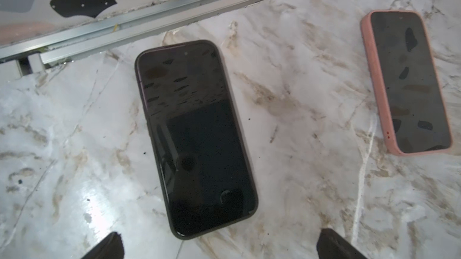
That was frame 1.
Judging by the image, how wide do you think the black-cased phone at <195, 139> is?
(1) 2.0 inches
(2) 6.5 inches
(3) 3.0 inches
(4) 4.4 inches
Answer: (3)
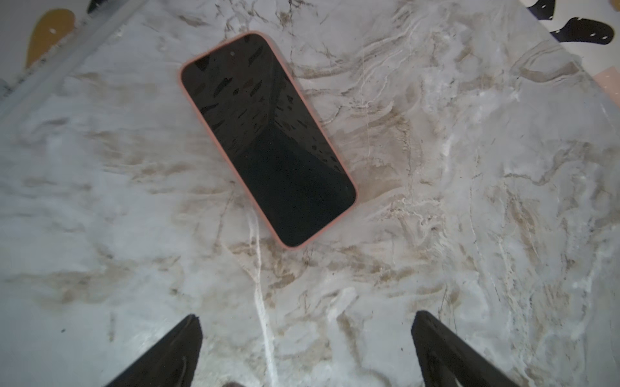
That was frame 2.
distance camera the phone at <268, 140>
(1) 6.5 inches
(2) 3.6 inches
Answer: (1)
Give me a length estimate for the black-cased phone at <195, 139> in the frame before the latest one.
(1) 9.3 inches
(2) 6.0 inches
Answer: (2)
